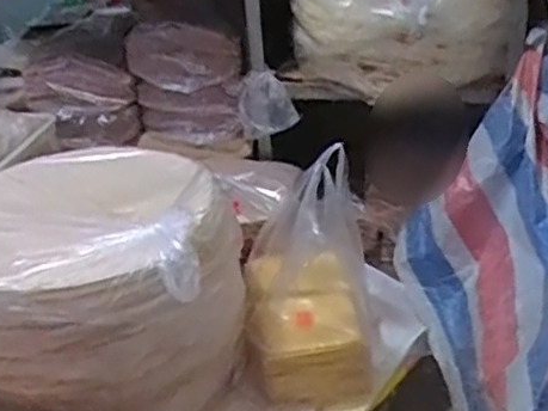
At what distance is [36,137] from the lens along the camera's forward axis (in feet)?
6.332

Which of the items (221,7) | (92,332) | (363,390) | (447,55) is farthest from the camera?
(221,7)

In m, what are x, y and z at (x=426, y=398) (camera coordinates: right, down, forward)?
(0.408, 0.514, 1.969)

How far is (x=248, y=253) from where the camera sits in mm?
1689

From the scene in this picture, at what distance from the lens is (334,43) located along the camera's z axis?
1778 mm

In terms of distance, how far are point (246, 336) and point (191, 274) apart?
0.375m

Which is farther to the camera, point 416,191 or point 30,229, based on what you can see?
point 416,191

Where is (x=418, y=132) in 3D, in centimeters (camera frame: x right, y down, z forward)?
(37.4, -19.0, 190.9)

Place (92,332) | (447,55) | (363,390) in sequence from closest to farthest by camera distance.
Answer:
(92,332), (363,390), (447,55)

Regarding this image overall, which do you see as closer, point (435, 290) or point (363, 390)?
point (363, 390)

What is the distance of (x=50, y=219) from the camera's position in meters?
1.266

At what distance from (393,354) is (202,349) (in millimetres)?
496

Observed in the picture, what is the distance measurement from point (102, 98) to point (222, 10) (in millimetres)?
426

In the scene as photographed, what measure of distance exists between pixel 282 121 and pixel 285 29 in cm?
24.0

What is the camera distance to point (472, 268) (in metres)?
1.737

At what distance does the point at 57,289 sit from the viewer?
113.6 centimetres

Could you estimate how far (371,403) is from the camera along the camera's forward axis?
1540mm

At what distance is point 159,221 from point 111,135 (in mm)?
891

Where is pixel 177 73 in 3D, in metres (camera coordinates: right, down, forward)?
(-0.263, -0.358, 1.998)

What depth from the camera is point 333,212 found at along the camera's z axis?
1490 millimetres

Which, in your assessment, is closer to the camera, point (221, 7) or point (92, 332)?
point (92, 332)

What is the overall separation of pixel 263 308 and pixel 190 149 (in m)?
0.730

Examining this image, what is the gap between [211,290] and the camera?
52.38 inches
